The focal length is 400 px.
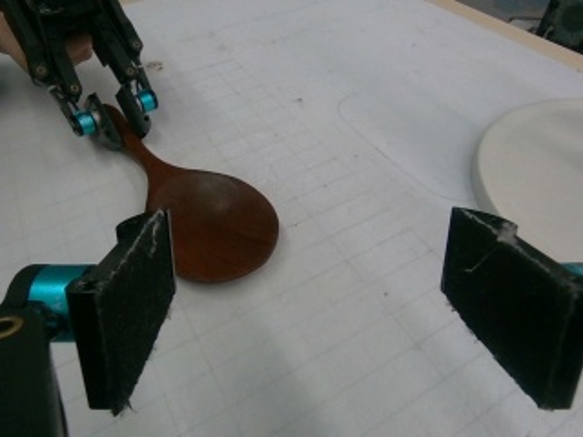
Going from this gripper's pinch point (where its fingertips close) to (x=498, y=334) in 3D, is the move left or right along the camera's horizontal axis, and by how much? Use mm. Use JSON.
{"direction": "right", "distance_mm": 41}

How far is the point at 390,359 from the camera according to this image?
0.196 m

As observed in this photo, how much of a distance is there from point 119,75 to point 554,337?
31.1 cm

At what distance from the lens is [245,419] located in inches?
6.98

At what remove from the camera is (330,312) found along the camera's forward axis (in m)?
0.213

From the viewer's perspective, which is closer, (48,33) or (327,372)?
(327,372)

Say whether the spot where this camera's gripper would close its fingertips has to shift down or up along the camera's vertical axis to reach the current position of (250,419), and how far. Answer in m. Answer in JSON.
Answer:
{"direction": "down", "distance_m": 0.085}

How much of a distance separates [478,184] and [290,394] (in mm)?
180

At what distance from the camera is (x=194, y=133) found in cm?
31.4

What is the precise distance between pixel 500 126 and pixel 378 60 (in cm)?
14.2

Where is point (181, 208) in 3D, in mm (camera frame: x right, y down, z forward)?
(-68, -6, 240)

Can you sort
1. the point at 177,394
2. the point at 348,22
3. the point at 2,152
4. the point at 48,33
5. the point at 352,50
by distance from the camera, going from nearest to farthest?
the point at 177,394 → the point at 48,33 → the point at 2,152 → the point at 352,50 → the point at 348,22

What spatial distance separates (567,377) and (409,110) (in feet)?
0.959

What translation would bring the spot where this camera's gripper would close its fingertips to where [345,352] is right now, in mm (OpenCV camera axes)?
(24, 60, 86)

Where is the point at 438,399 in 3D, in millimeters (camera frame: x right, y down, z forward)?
(67, 83, 185)

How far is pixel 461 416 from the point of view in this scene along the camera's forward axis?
0.180m

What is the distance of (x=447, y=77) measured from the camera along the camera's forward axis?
0.368 m

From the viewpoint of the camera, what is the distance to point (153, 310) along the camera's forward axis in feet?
0.284

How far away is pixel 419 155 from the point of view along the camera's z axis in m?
0.296

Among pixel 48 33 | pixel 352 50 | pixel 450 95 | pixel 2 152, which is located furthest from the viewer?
pixel 352 50

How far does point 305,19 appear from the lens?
1.488 ft

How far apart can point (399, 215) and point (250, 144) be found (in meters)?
0.124

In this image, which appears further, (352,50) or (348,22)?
(348,22)

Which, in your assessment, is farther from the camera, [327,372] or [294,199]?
[294,199]

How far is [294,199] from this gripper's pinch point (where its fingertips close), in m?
0.155

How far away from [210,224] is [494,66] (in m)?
0.316

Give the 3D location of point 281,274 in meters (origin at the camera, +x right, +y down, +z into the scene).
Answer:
(-0.006, 0.032, 0.228)
